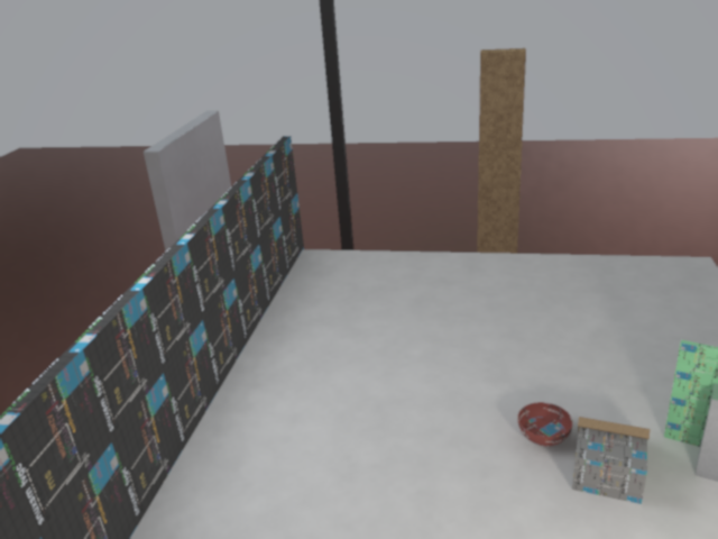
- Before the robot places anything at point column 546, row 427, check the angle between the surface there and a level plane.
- 2°
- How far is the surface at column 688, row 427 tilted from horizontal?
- 80°
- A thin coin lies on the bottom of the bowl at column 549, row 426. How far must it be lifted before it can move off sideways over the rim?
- 3 cm
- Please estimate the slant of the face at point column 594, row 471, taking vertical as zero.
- 0°
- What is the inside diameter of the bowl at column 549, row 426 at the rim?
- 8 cm
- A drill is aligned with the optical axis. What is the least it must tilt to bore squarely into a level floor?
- 63°
